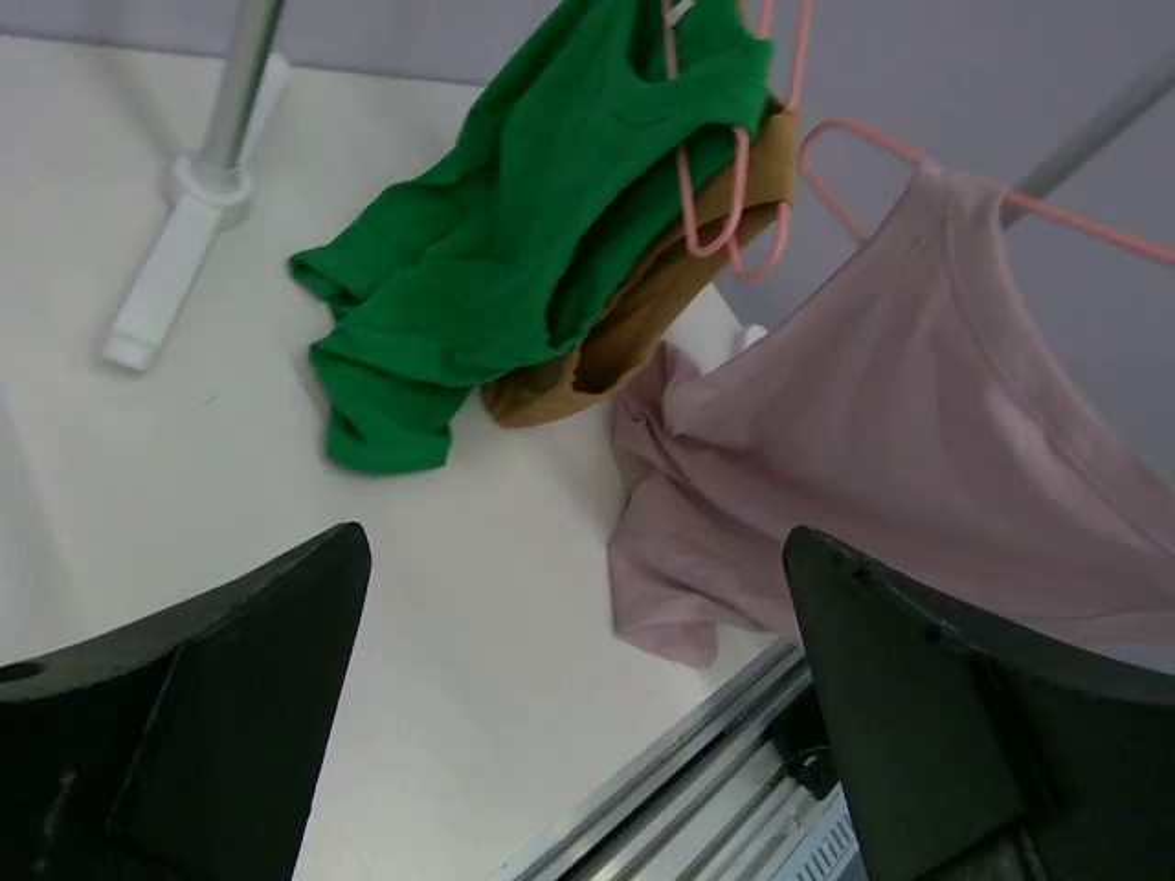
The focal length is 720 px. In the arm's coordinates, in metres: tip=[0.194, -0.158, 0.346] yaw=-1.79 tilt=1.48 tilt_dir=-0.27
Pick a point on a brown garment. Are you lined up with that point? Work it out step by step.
Brown garment: pixel (544, 393)
Spot straight below the gripper: (267, 781)
Gap right in the picture: about 0.109 m
Gap up in the picture: about 0.252 m
Picture right, in the arm's axes = (cos(yaw), sin(yaw)) = (cos(-1.79), sin(-1.79)) = (-0.217, -0.976)
Picture up, in the arm's axes = (-sin(yaw), cos(yaw)) = (0.976, -0.217)
Move = gap right * picture right + gap up * picture up = 0.109 * (-0.217, -0.976) + 0.252 * (0.976, -0.217) = (0.222, -0.161) m
New position = tip + move = (0.194, -0.158) + (0.222, -0.161) = (0.416, -0.319) m
Distance to move = sqrt(0.222^2 + (-0.161)^2) = 0.274 m
Lined up (within 0.02 m)? 0.274 >= 0.02, so no
